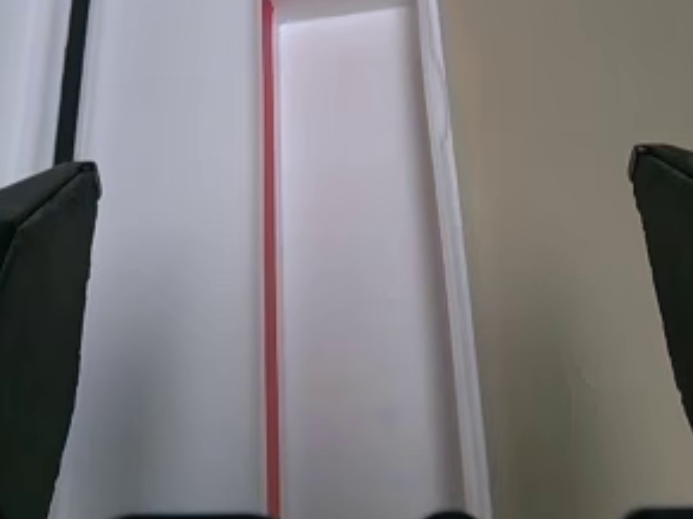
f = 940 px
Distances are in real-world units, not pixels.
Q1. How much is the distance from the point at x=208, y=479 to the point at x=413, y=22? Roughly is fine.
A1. 11 centimeters

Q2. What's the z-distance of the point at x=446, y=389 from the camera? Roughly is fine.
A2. 19 centimeters

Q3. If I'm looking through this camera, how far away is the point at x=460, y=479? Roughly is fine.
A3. 18 centimeters

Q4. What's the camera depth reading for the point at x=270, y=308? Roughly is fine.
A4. 19 centimeters

